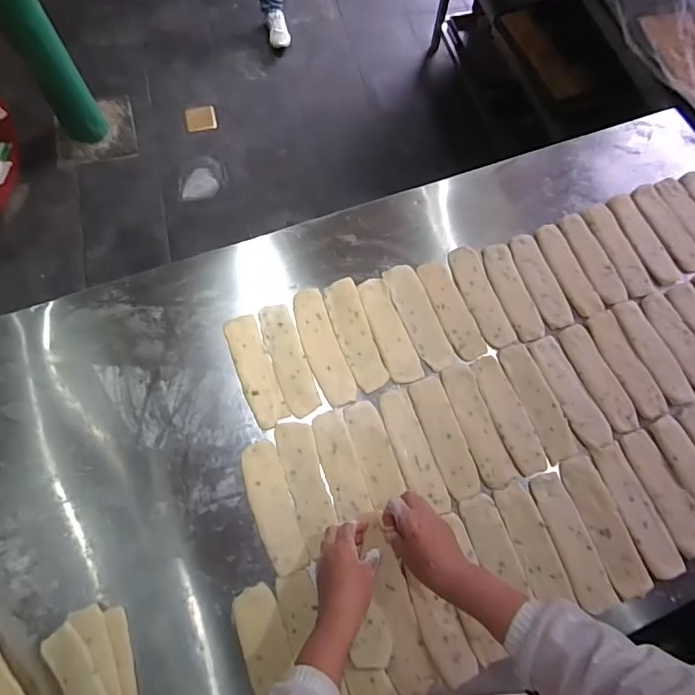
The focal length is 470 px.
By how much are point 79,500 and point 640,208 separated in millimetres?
1115

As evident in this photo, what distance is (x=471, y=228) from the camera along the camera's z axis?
91.7cm

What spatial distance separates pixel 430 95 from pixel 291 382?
1810mm

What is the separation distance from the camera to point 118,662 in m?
0.612

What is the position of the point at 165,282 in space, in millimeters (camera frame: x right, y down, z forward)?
(-315, -113, 816)

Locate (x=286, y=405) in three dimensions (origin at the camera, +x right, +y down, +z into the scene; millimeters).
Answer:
(-97, 92, 752)

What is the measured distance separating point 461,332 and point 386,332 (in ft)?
0.421

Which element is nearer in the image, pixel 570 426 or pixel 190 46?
pixel 570 426

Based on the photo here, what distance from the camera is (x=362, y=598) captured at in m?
0.550

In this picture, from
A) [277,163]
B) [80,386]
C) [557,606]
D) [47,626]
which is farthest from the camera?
[277,163]

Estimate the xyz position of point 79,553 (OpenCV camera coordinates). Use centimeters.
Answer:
(-38.0, 29.2, 66.9)

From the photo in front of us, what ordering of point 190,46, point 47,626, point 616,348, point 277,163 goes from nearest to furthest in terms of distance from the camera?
point 47,626 < point 616,348 < point 277,163 < point 190,46

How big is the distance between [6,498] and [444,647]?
25.88 inches

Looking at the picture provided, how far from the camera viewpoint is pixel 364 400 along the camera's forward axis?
0.762 m

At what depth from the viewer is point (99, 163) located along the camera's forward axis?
6.108ft

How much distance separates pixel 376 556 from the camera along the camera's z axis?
61.8cm

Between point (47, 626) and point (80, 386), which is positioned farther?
point (80, 386)

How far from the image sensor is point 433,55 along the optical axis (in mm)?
2139

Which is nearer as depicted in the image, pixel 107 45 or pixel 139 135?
pixel 139 135

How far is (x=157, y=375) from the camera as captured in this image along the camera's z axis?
76.0 cm

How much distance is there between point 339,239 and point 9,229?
4.838 ft

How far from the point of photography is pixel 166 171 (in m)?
1.879

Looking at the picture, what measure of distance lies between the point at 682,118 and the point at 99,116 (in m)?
1.930
